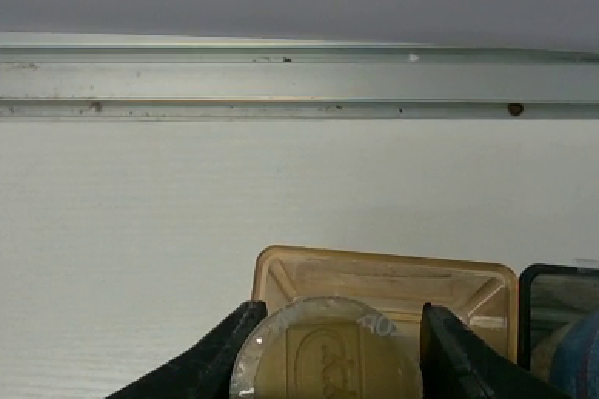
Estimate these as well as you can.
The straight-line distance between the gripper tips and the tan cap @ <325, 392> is 5.6cm.
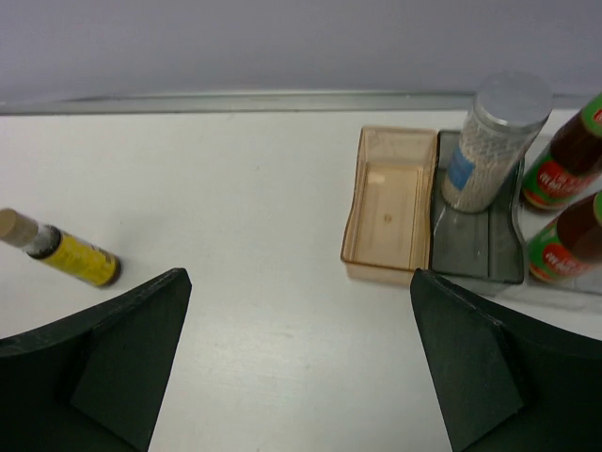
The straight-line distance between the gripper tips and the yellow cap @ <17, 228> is 30.1cm.
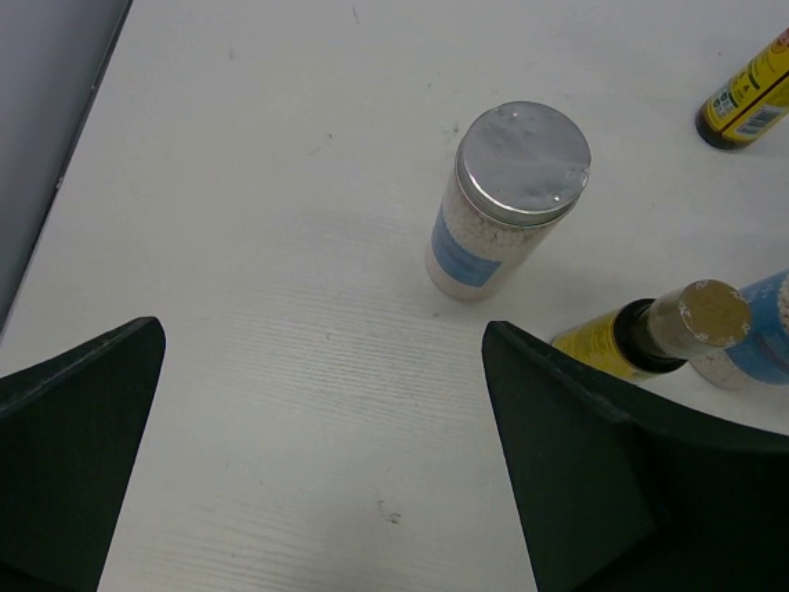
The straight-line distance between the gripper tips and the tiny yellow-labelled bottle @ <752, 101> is 36.1cm.
